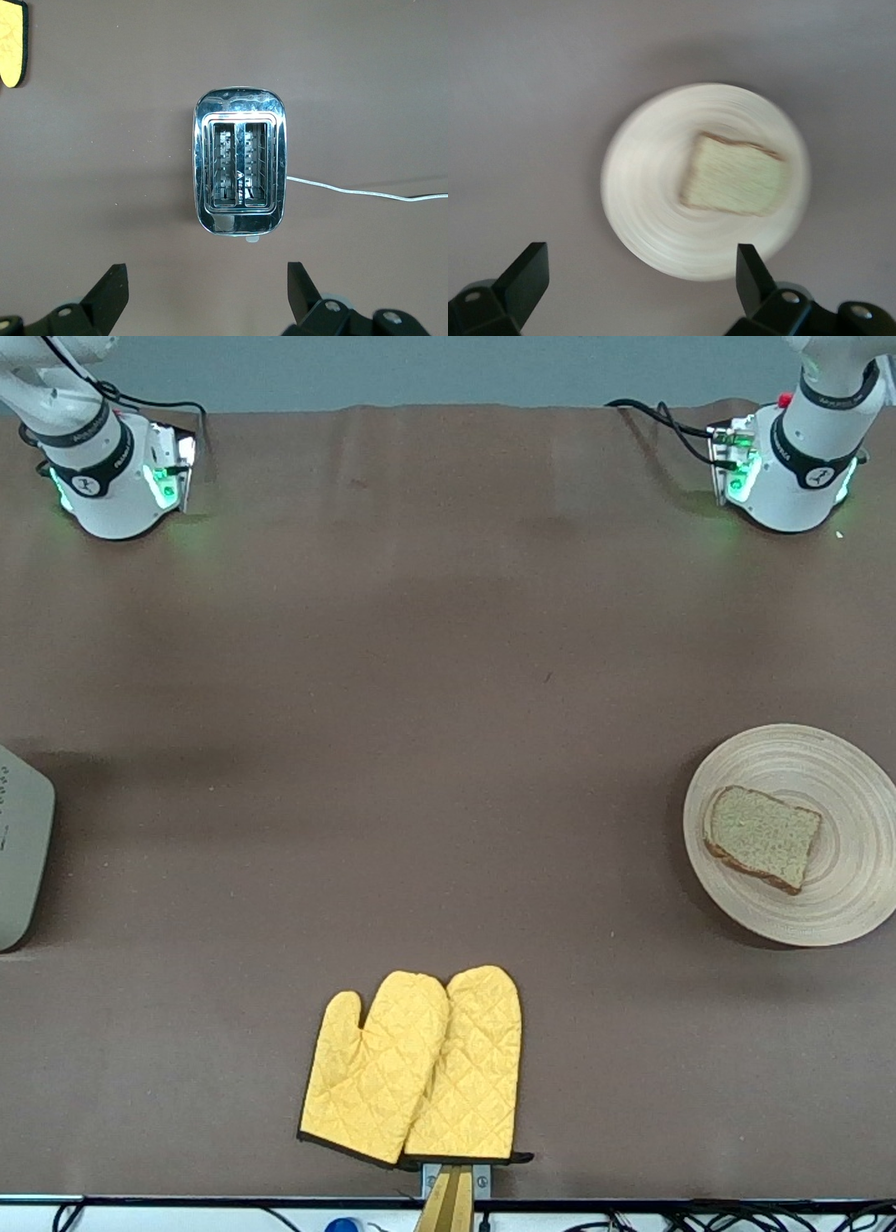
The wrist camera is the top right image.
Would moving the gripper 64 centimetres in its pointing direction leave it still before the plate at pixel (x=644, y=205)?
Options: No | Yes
No
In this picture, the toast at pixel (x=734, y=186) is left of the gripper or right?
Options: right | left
right
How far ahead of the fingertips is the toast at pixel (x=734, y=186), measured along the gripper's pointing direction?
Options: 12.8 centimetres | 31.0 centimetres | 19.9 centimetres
31.0 centimetres
